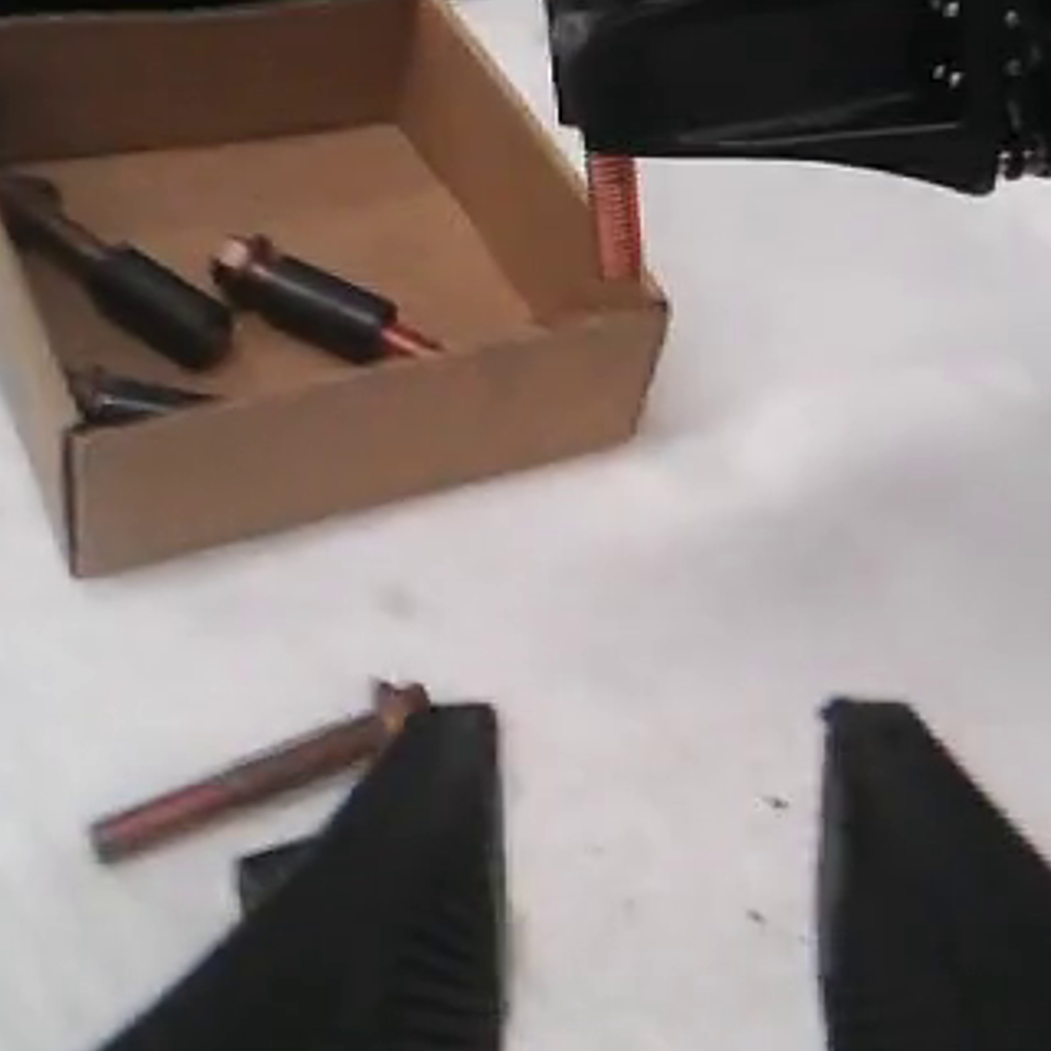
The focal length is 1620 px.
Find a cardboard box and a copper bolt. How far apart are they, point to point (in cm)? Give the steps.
Cardboard box: at (353, 129), depth ~ 50.1 cm
Copper bolt: at (346, 743), depth ~ 34.5 cm
Difference across the image ~ 15.7 cm
Depth difference = 50.1 - 34.5 = 15.6 cm
Total distance = sqrt(difference across the image**2 + depth difference**2) = sqrt(15.7**2 + 15.6**2) = 22.1 cm
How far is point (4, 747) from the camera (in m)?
0.335
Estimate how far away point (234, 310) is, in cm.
43.6
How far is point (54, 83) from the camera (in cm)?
44.2
